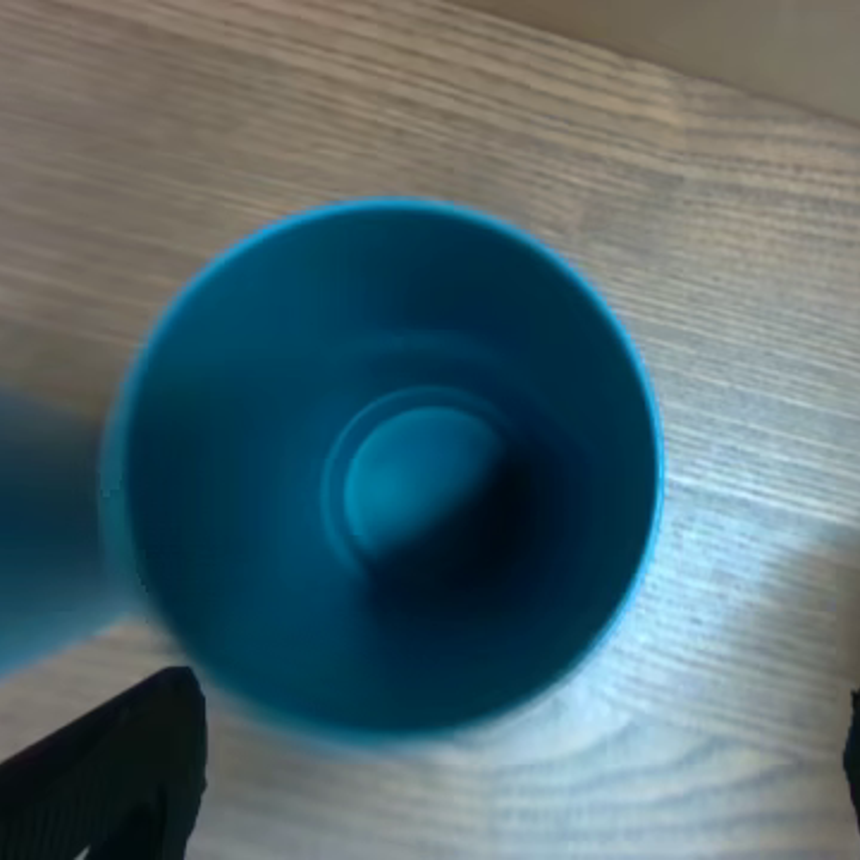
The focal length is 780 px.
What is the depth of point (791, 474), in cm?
30.7
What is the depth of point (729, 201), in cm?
31.7
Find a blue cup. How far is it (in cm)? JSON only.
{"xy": [383, 457], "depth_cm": 25.7}
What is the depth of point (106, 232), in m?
0.297
